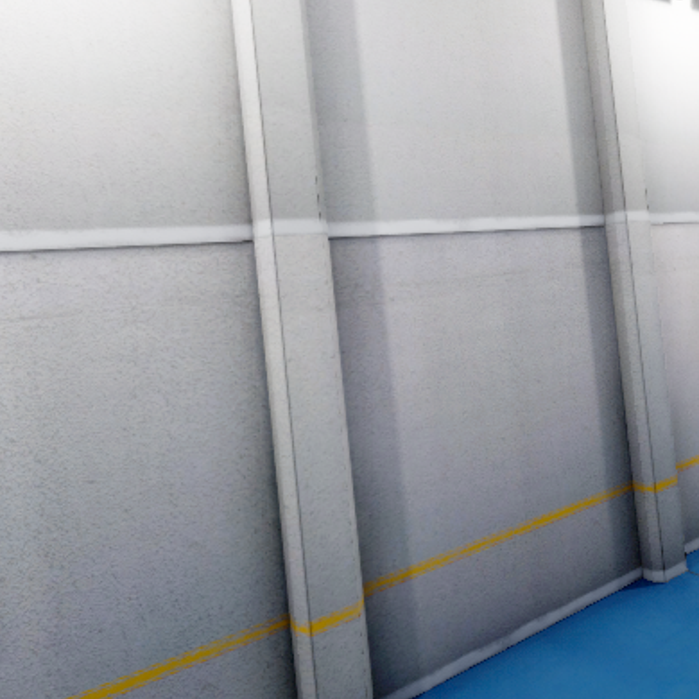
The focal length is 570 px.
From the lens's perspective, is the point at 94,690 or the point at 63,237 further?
the point at 94,690

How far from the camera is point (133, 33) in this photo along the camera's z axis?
4130 millimetres

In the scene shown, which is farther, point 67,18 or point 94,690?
point 94,690

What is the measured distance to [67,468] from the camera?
13.7 ft

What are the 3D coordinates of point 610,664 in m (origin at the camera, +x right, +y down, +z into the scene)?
(2.36, 2.77, 5.26)

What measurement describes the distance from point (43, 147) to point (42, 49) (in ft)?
2.21

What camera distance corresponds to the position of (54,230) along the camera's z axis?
4041 millimetres

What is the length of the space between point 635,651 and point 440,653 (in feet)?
5.90

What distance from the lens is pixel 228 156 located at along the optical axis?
4.44m

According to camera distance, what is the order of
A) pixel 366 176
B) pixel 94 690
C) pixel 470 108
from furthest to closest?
pixel 470 108 > pixel 366 176 > pixel 94 690

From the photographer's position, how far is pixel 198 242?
14.4 feet

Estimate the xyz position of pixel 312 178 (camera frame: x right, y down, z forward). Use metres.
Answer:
(-0.28, -1.38, 4.48)

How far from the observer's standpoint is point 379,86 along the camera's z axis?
4914 mm

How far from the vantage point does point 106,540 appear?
430cm

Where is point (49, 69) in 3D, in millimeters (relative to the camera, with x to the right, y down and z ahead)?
(-2014, -1926, 3954)

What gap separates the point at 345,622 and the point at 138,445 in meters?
2.08

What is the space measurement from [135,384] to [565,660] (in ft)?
14.6

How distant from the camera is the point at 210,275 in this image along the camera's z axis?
4.45m

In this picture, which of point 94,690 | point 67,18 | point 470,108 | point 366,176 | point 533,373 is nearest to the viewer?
point 67,18

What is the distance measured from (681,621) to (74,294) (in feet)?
20.1

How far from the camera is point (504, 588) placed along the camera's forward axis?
18.7ft

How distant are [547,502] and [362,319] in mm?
2786

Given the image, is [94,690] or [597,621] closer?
[94,690]
